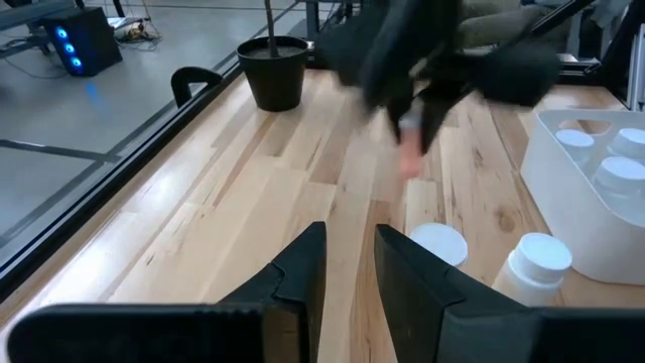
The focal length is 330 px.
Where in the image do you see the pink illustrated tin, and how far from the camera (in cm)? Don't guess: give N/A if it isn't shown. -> N/A
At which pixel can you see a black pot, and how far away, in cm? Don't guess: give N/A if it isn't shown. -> [274, 71], 51.4 cm
